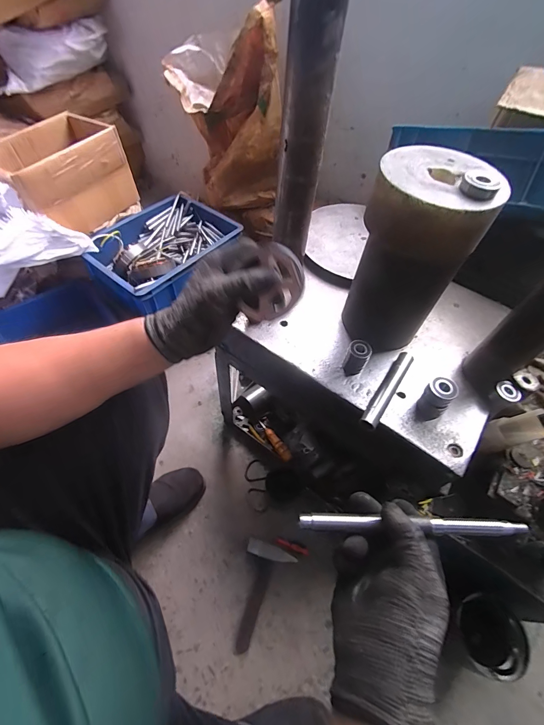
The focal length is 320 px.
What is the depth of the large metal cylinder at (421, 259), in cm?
47.3
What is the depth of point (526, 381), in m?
0.490
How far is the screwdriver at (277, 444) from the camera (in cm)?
88.7
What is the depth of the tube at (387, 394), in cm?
49.0
